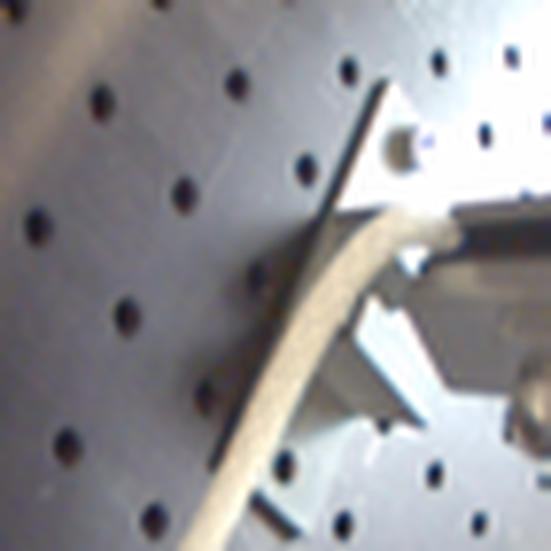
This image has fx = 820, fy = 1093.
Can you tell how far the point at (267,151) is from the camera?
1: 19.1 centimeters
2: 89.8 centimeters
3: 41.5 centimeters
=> 1
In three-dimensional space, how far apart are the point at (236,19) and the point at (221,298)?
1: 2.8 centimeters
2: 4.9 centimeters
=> 2
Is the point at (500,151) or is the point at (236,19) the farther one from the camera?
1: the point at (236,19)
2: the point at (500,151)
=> 2
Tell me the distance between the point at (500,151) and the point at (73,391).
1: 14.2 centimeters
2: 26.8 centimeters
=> 1
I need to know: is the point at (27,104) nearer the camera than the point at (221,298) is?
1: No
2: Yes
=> 2
